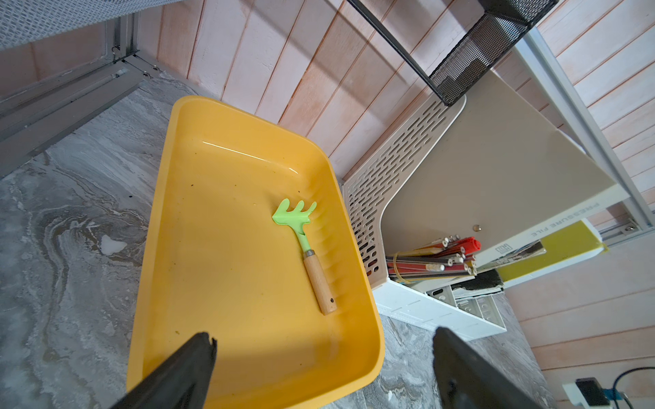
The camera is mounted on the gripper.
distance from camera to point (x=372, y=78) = 43.6 centimeters
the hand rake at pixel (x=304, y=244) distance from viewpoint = 35.6 centimeters
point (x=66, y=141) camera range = 25.5 centimeters
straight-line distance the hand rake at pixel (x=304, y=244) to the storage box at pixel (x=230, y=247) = 10.9 centimeters
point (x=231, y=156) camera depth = 37.8 centimeters
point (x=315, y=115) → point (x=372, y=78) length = 12.9 centimeters
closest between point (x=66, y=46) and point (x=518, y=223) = Point (x=518, y=223)
